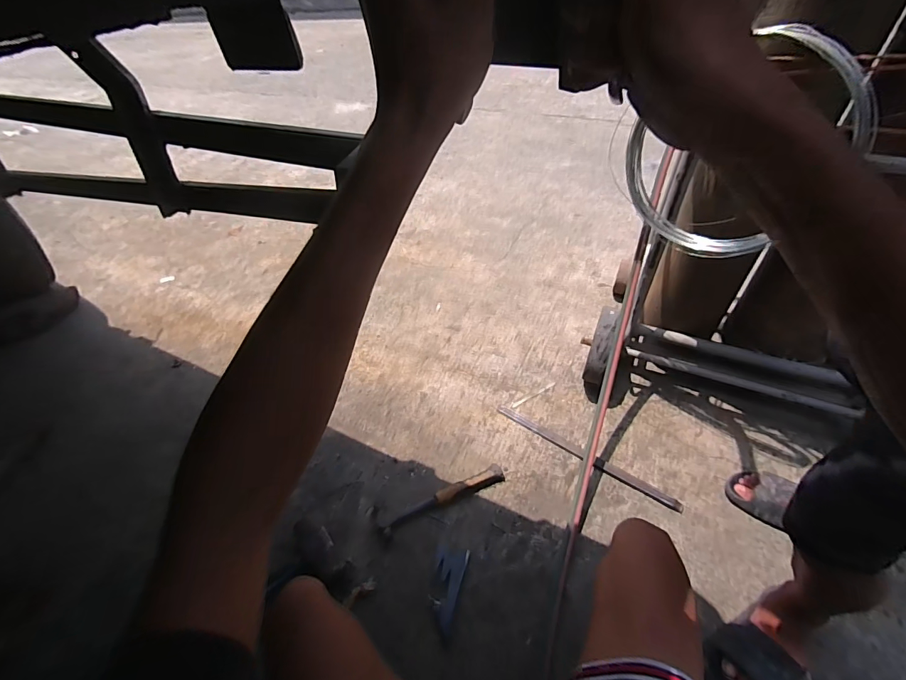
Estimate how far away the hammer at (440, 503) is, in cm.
102.3
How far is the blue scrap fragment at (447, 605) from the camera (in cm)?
88.5
